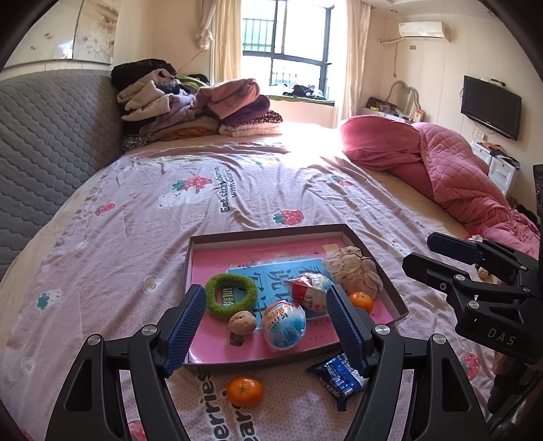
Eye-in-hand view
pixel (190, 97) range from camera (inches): 43.9
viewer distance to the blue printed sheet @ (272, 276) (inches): 12.9
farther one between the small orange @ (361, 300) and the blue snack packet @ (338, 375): small orange
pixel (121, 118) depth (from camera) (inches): 33.5
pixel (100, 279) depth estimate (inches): 10.9
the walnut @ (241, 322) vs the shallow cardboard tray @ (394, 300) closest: walnut
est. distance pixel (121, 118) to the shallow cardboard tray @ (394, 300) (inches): 55.6
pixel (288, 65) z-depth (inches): 102.0
